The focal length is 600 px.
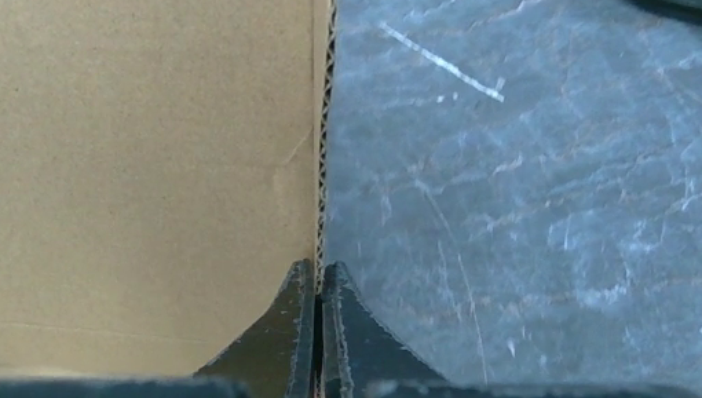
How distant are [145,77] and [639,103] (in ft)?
0.732

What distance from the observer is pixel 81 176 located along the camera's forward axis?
14.3 cm

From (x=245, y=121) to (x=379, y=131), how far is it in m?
0.136

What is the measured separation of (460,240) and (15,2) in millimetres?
175

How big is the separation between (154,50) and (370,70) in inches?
6.48

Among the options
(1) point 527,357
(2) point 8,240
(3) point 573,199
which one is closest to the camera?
(2) point 8,240

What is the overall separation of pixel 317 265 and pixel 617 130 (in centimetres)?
17.8

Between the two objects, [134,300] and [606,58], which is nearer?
[134,300]

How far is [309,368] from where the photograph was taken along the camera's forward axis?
0.085 m

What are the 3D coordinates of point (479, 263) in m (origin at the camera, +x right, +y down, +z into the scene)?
(0.050, 0.025, 0.235)

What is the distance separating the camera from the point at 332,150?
257 millimetres

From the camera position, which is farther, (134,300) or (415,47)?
(415,47)

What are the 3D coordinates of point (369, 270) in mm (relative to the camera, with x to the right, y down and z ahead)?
(7, 28, 233)

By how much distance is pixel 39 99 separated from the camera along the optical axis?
130 millimetres

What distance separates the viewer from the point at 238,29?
0.117 m

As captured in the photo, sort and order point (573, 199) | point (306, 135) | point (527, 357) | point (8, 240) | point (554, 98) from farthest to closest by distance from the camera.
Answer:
point (554, 98)
point (573, 199)
point (527, 357)
point (8, 240)
point (306, 135)

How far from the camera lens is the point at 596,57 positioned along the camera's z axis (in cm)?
27.9

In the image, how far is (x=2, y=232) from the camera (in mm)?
157

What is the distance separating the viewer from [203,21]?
0.117 meters

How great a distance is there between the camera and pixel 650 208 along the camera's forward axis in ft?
0.805

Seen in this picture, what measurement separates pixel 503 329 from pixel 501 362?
1.2 centimetres

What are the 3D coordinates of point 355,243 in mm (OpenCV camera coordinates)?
(2, 18, 238)

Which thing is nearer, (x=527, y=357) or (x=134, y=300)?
(x=134, y=300)
